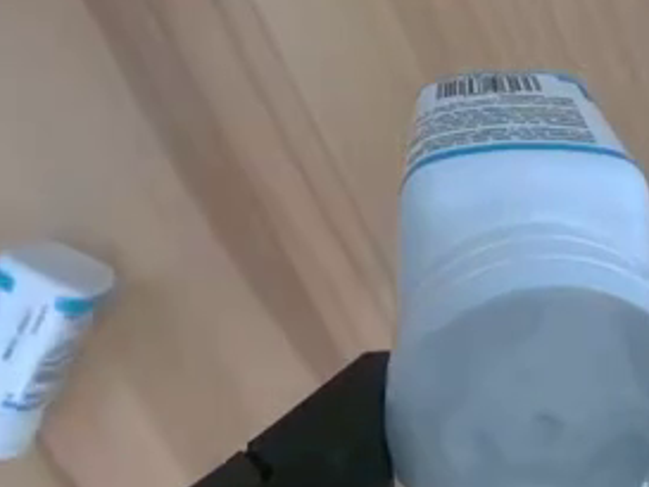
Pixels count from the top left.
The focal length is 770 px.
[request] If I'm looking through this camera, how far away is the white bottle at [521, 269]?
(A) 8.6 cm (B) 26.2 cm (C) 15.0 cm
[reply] (A)
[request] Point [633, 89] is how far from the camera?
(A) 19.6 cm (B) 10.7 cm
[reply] (A)
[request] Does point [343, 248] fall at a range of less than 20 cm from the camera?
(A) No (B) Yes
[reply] (A)
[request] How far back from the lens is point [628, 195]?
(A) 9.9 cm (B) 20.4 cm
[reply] (A)
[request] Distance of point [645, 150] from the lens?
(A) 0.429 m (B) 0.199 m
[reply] (B)
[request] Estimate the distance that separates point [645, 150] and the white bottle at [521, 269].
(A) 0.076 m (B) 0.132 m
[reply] (B)
